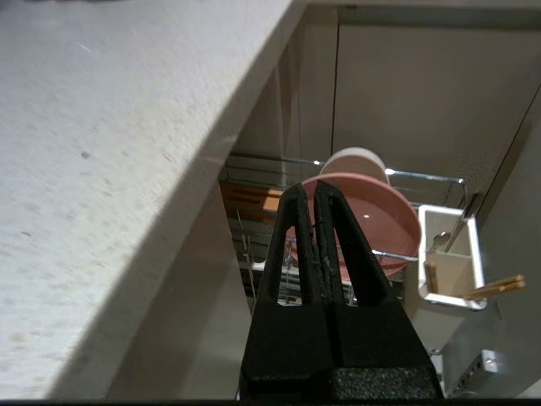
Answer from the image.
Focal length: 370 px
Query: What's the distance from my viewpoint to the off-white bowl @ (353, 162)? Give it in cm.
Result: That's 60.0 centimetres.
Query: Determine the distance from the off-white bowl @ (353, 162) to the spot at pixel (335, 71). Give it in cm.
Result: Around 16.1 centimetres.
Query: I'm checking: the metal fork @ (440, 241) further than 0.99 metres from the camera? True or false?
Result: False.
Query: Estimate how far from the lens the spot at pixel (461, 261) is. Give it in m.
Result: It's about 0.511 metres away.
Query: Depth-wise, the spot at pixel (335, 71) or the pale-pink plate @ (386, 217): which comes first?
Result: The pale-pink plate @ (386, 217), by the look of it.
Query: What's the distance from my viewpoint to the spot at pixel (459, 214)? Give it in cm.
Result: About 55.8 centimetres.
